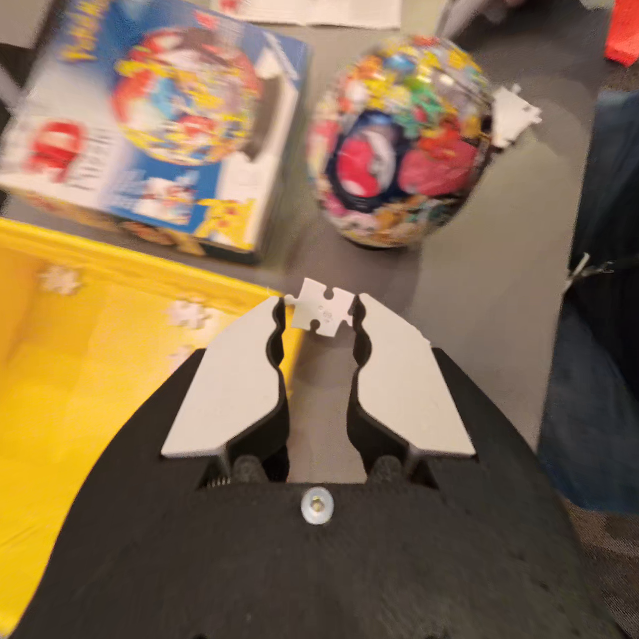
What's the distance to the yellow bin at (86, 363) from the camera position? 26.1 centimeters
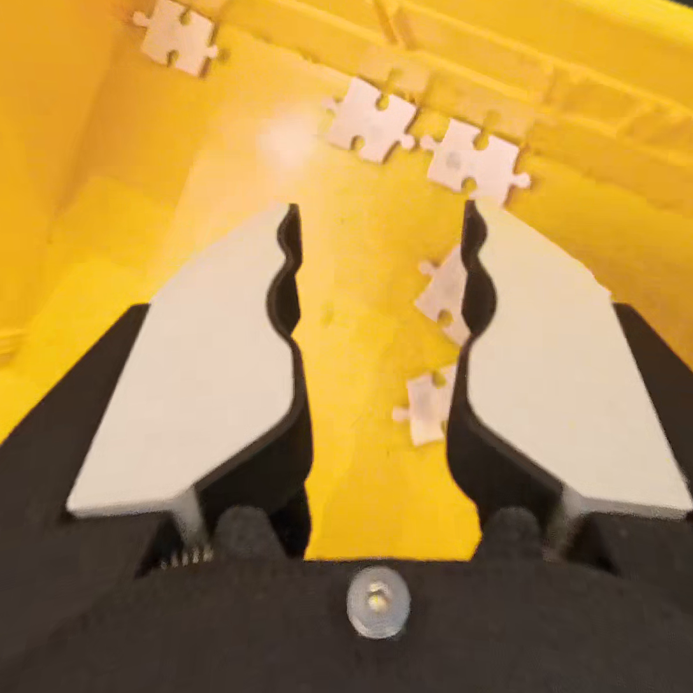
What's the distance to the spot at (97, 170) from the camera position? 22.6 centimeters
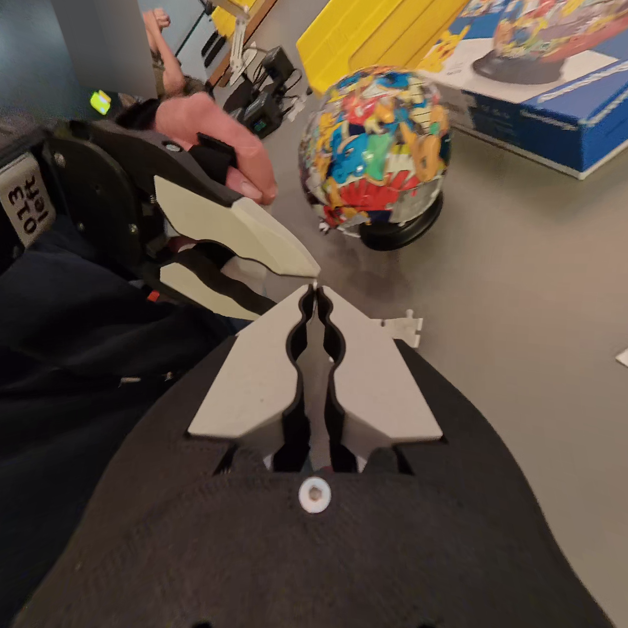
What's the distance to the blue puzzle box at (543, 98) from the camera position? 17.5 centimeters
